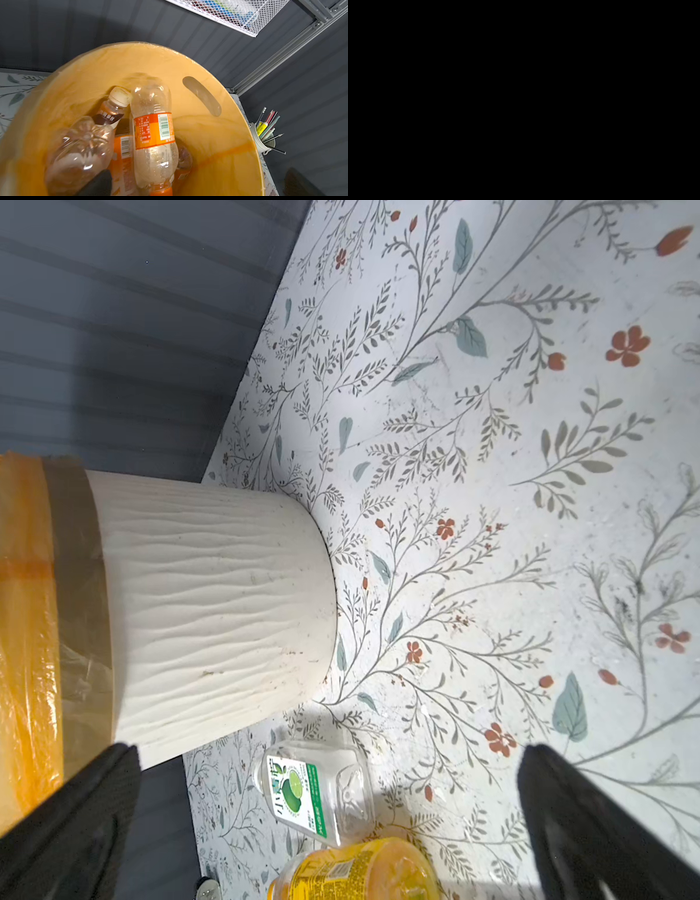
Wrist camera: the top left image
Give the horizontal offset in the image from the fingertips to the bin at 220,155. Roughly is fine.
It's 0.04 m to the right.
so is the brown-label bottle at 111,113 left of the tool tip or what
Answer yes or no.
yes
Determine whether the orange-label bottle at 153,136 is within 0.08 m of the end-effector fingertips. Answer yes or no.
no
